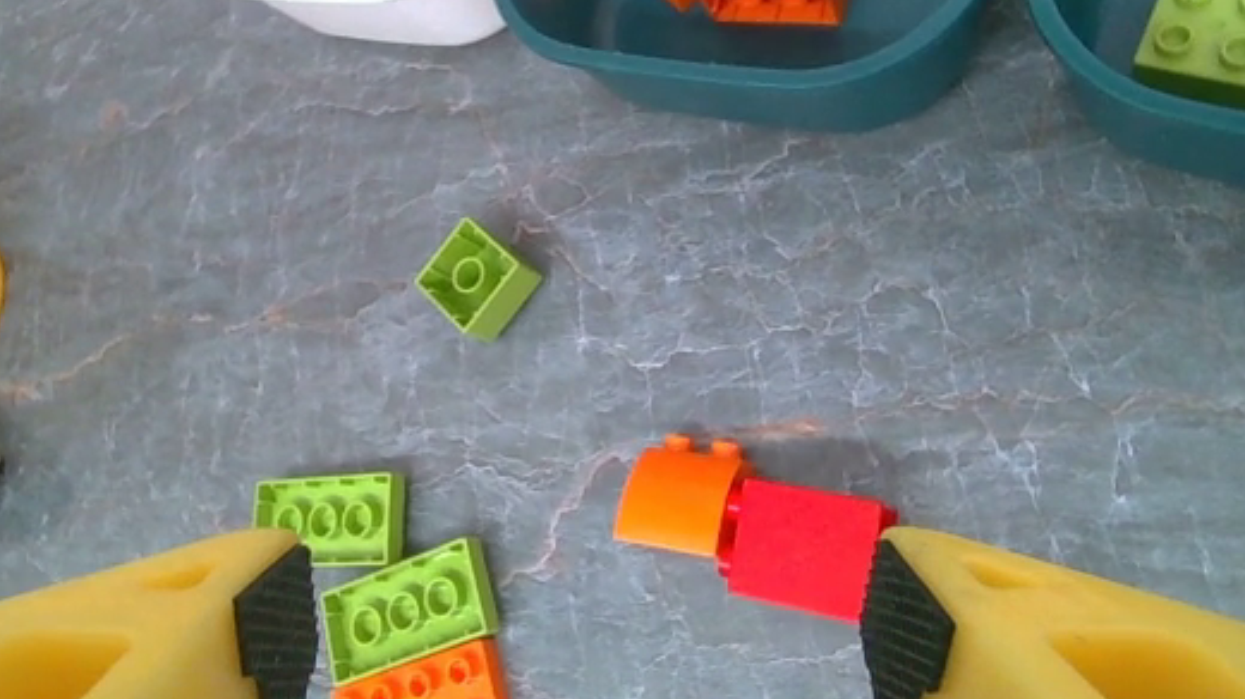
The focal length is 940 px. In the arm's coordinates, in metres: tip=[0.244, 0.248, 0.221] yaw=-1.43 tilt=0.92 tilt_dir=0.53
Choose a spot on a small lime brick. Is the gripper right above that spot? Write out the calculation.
Small lime brick: pixel (475, 281)
Going straight down, the gripper lands at: (915, 578)
Error right in the picture ~ -0.141 m
Error up in the picture ~ 0.104 m
Picture right, in the arm's axes = (cos(yaw), sin(yaw)) = (cos(-1.43), sin(-1.43)) = (0.140, -0.990)
Picture up, in the arm's axes = (-sin(yaw), cos(yaw)) = (0.990, 0.140)
Move = error right * picture right + error up * picture up = -0.141 * (0.140, -0.990) + 0.104 * (0.990, 0.140) = (0.083, 0.154) m
Target = tip + move = (0.244, 0.248) + (0.083, 0.154) = (0.327, 0.402) m
Length of the move = sqrt(0.083**2 + 0.154**2) = 0.175 m
Lined up (within 0.02 m)? 0.175 >= 0.02, so no
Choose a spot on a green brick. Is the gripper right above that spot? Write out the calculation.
Green brick: pixel (422, 604)
Going straight down, the gripper lands at: (915, 578)
Error right in the picture ~ -0.161 m
Error up in the picture ~ -0.008 m
Picture right, in the arm's axes = (cos(yaw), sin(yaw)) = (cos(-1.43), sin(-1.43)) = (0.140, -0.990)
Picture up, in the arm's axes = (-sin(yaw), cos(yaw)) = (0.990, 0.140)
Move = error right * picture right + error up * picture up = -0.161 * (0.140, -0.990) + (-0.008) * (0.990, 0.140) = (-0.030, 0.158) m
Target = tip + move = (0.244, 0.248) + (-0.030, 0.158) = (0.214, 0.406) m
Length of the move = sqrt((-0.030)**2 + 0.158**2) = 0.161 m
Lined up (within 0.02 m)? 0.161 >= 0.02, so no
